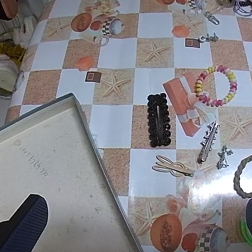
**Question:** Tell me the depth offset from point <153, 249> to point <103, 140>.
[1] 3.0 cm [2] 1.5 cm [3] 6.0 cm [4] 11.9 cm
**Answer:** [3]

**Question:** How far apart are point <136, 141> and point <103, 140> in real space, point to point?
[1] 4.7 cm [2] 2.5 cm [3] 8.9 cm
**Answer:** [1]

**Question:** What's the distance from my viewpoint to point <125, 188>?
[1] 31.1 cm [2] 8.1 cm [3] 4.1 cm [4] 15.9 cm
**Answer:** [1]

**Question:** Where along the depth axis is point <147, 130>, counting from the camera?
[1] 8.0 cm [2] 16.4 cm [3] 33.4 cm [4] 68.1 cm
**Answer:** [3]

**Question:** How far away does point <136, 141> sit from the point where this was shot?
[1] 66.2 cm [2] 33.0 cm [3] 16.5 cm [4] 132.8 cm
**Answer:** [2]

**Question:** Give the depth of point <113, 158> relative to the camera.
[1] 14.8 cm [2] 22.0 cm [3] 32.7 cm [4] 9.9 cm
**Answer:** [3]

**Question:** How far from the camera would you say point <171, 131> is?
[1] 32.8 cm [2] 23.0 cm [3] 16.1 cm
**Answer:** [1]

